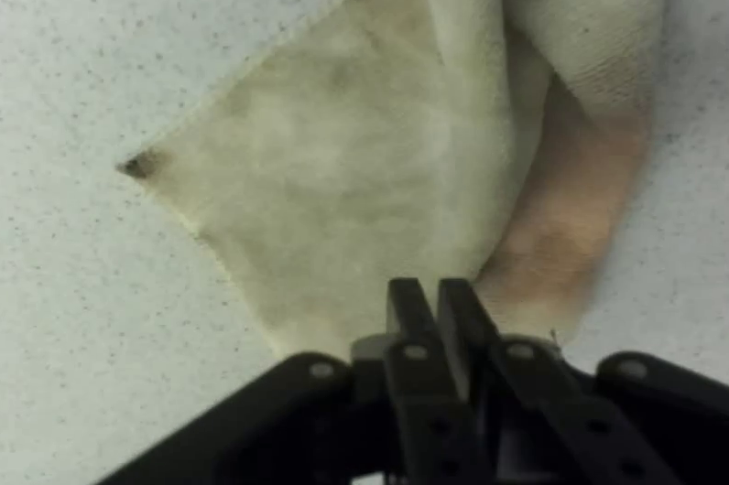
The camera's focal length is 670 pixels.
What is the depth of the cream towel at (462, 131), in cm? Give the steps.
True size: about 17.4 cm
Opposite edges: (170, 131), (649, 131)
Size in pixels = 649 - 170 = 479 px
Depth = focal length * true size / size in pixels = 670 * 17.4 / 479 = 24.3 cm
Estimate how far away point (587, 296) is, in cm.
28.7
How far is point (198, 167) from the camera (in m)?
0.259
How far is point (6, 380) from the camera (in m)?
0.330
